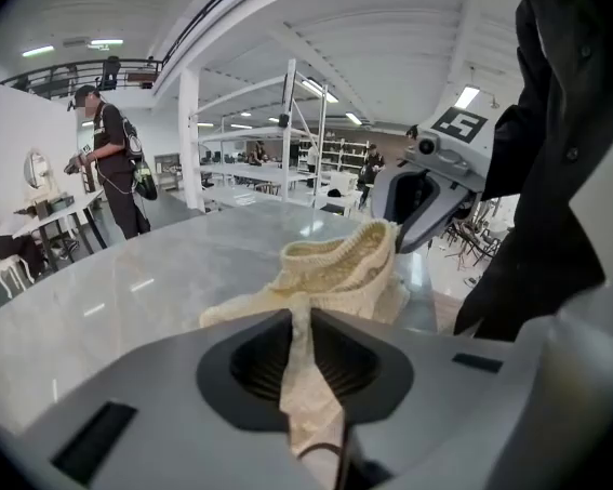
Question: how far away is the spot at pixel (x=223, y=115) from the camera in this shot
[centimeters] A rough figure will do. Spell it out.
Answer: one hundred ninety-four centimetres

Question: how far away is the spot at pixel (x=351, y=202) from the camera in this shot
[centimeters] A rough figure will do. Spell it out.
Answer: one hundred eighty-five centimetres

Question: how far away is the spot at pixel (x=427, y=319) from the camera in this shot
[centimeters] A rough figure will do. Spell it out.
Answer: twenty-three centimetres

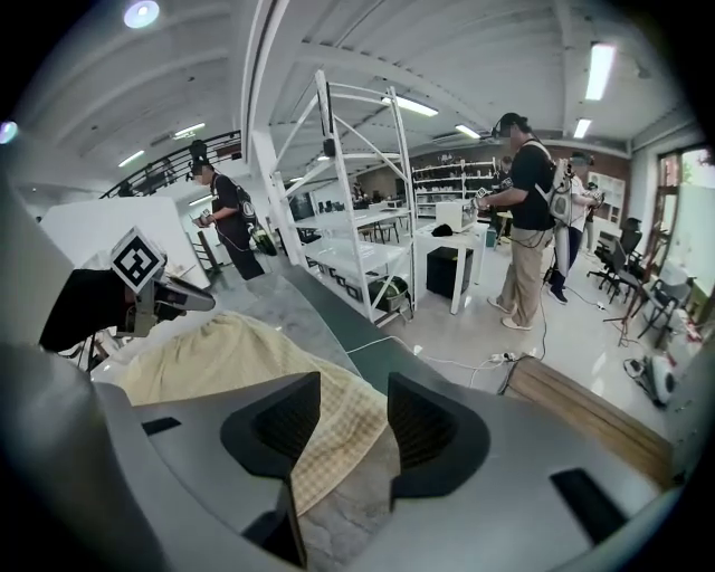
Question: how far away is the spot at pixel (x=489, y=174) from the camera in this shot
[centimeters] A rough figure will do. Spell it out.
Answer: three hundred forty-three centimetres

Question: how far away is the cloth near (x=336, y=430) from the camera in this shot
[centimeters] A rough figure will do. Spell it out.
Answer: eleven centimetres

Question: how far away is the spot at pixel (x=403, y=226) from the camera in this shot
[centimeters] A rough figure will do. Spell it out.
Answer: four hundred eighty-five centimetres

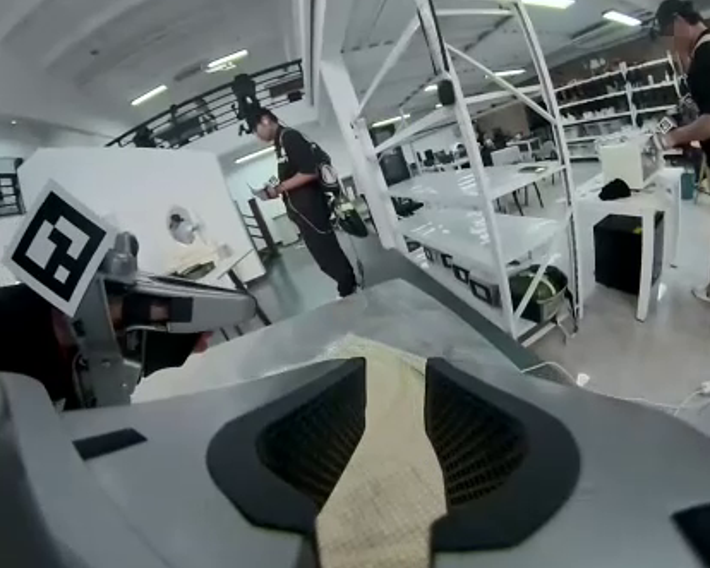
Question: how far away is the spot at pixel (x=602, y=314) from the camera in this shot
[centimeters] A rough figure will do. Spell it out.
Answer: one hundred twenty-one centimetres

Question: how far away is the spot at pixel (x=330, y=40) from the camera in this shot
[centimeters] A rough figure will do. Spell it out.
Answer: one hundred eighty centimetres

Question: how far away is the spot at pixel (x=184, y=254) from the camera in this shot
[centimeters] A rough figure will do. Spell it out.
Answer: three hundred fifty-three centimetres

